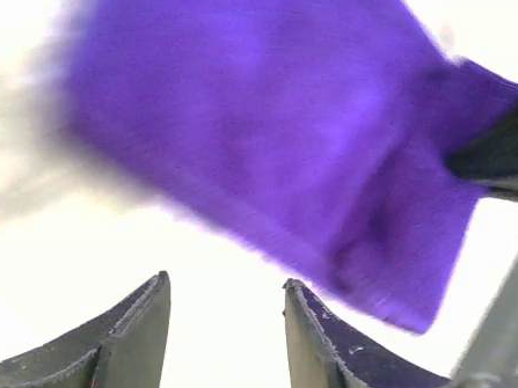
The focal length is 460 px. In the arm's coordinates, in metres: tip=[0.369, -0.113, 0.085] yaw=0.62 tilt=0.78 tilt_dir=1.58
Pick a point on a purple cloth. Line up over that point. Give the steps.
Purple cloth: at (271, 87)
Going straight down, the gripper lands at: (158, 237)
Offset right in the image: about 0.059 m
Offset up in the image: about 0.067 m
Image right, in the arm's axes = (cos(yaw), sin(yaw)) = (cos(0.62), sin(0.62)) = (0.814, 0.581)
Image up, in the arm's axes = (-sin(yaw), cos(yaw)) = (-0.581, 0.814)
Move = offset right * image right + offset up * image up = 0.059 * (0.814, 0.581) + 0.067 * (-0.581, 0.814) = (0.009, 0.089) m
New position = tip + move = (0.369, -0.113) + (0.009, 0.089) = (0.378, -0.024) m
Length of the move = sqrt(0.009^2 + 0.089^2) = 0.089 m
Lined up to begin with (within 0.02 m)? 0.089 >= 0.02, so no
